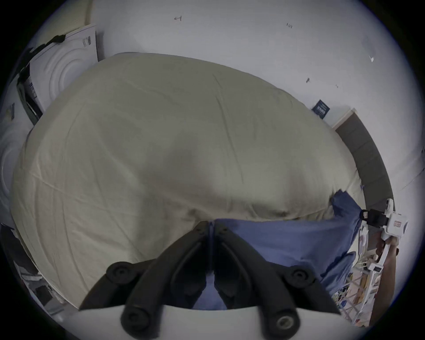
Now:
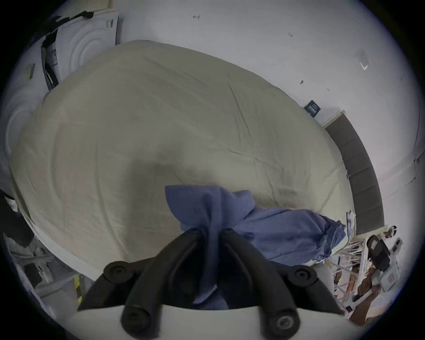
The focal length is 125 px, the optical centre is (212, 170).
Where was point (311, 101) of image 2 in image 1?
[319, 101]
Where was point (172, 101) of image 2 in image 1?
[133, 148]
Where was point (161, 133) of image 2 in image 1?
[119, 206]
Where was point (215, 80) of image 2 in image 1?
[199, 95]
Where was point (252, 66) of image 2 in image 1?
[249, 67]
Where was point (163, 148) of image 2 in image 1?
[123, 228]
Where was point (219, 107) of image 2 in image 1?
[199, 143]
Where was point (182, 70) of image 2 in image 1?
[157, 89]
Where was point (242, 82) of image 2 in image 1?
[237, 91]
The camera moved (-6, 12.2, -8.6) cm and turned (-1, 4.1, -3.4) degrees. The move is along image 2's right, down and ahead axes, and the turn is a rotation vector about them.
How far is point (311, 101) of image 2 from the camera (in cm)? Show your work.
In image 1: (319, 101)
Lens distortion: too large to triangulate
Depth: about 84.3 cm
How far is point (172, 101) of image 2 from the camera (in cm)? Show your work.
In image 1: (133, 148)
Lens distortion: too large to triangulate
Depth: about 28.3 cm
